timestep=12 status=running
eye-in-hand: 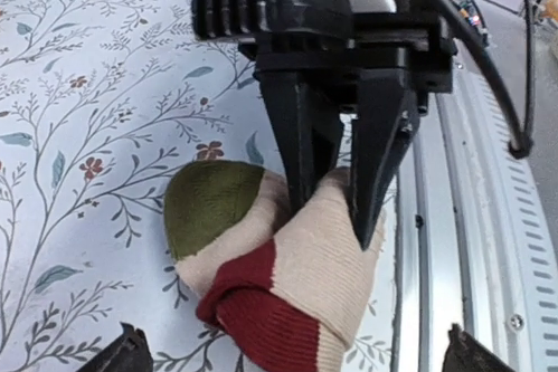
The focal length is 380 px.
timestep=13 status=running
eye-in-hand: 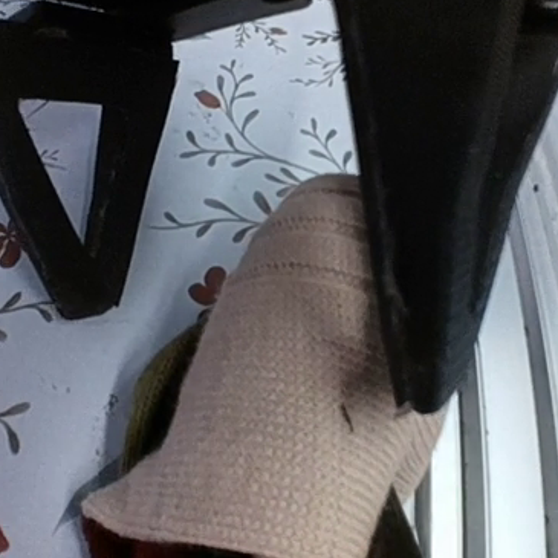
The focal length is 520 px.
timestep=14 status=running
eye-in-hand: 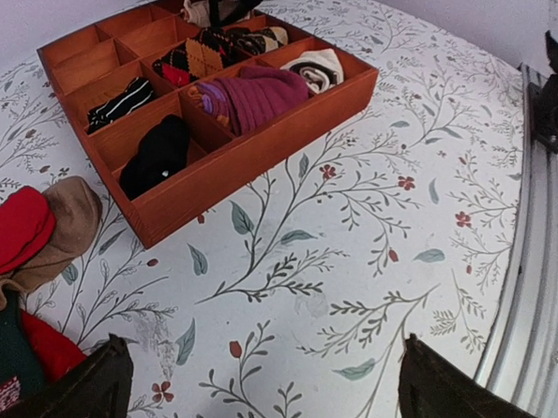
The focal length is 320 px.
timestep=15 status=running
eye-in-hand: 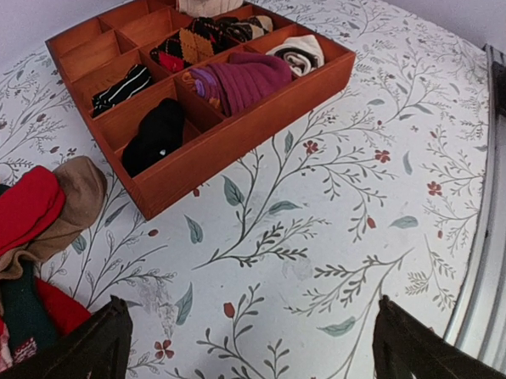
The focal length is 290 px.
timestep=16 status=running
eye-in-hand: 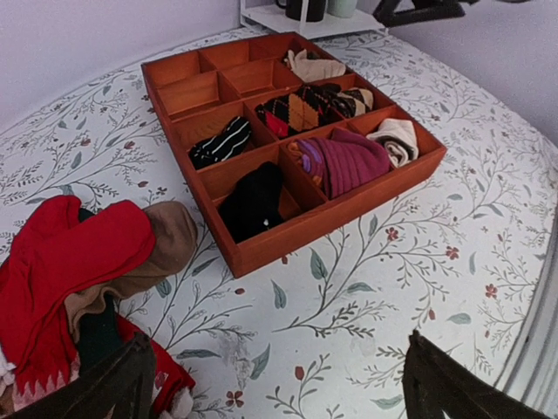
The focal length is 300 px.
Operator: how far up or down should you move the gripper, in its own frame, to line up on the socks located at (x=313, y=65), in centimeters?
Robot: up: 9.8 cm
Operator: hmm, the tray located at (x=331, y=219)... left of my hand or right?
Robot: right
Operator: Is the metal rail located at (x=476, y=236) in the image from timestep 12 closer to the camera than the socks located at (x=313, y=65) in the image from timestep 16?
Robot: yep
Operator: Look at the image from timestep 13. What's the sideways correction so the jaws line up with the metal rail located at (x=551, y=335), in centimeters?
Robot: right: 8.1 cm
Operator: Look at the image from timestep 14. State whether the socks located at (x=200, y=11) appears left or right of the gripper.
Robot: left
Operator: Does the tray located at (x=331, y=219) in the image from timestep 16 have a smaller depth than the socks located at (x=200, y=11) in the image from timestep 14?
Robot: yep
